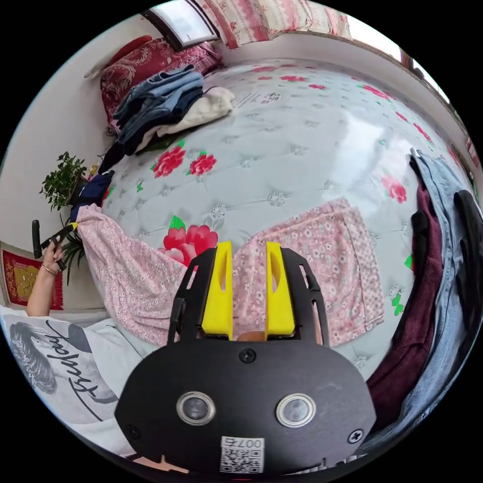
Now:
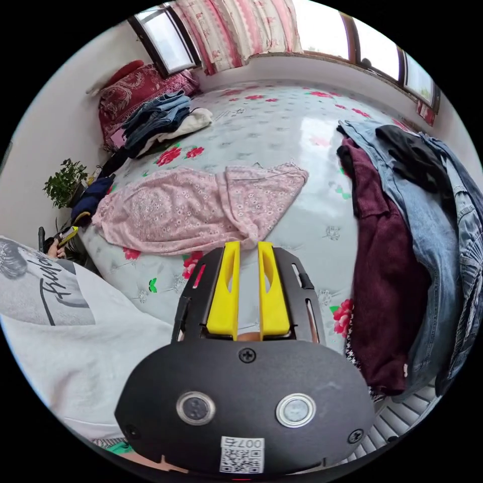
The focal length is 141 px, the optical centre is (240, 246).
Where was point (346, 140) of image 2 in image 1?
[423, 196]
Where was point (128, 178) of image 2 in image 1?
[124, 183]
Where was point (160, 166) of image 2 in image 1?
[156, 177]
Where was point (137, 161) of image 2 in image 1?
[136, 159]
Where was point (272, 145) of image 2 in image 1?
[328, 182]
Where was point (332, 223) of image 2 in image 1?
[365, 352]
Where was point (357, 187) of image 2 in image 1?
[415, 301]
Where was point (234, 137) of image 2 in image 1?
[265, 146]
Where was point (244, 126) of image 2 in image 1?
[282, 124]
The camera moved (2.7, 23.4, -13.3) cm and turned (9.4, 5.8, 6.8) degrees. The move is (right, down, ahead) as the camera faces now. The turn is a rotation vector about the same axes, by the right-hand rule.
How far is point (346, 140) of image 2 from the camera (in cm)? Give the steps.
In image 1: (423, 196)
Lens distortion: too large to triangulate
Estimated depth ≈ 33.4 cm
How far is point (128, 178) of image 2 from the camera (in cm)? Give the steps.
In image 1: (124, 183)
Lens distortion: too large to triangulate
Estimated depth ≈ 57.4 cm
